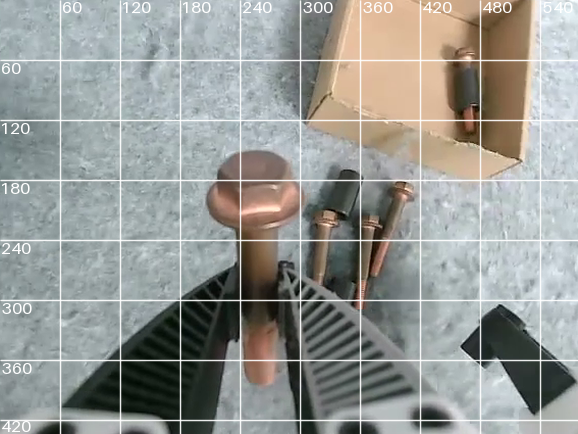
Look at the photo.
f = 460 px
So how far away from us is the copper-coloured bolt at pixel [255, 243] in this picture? 10.6 cm
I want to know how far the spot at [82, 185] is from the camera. 30.0 cm
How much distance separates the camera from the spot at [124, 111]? 32.0 cm
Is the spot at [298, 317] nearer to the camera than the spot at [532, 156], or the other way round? the spot at [298, 317]
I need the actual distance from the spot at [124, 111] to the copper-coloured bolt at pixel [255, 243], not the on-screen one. 25.2 cm
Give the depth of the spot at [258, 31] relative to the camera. 36.2 cm
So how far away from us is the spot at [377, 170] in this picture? 35.2 cm
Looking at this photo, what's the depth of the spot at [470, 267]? 34.7 cm
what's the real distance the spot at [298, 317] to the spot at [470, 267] 27.7 cm
